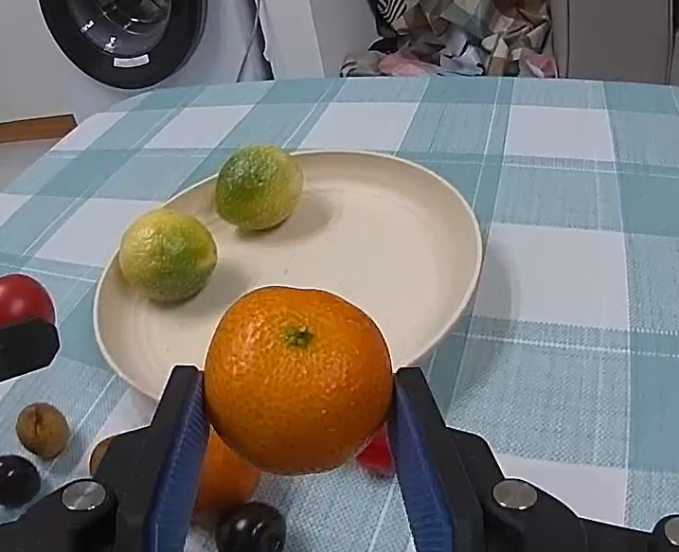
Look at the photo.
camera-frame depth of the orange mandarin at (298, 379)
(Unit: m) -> 0.102
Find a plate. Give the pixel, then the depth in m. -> (365, 244), 0.295 m
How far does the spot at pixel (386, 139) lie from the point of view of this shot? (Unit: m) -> 0.384
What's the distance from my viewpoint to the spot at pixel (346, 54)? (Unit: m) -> 1.291
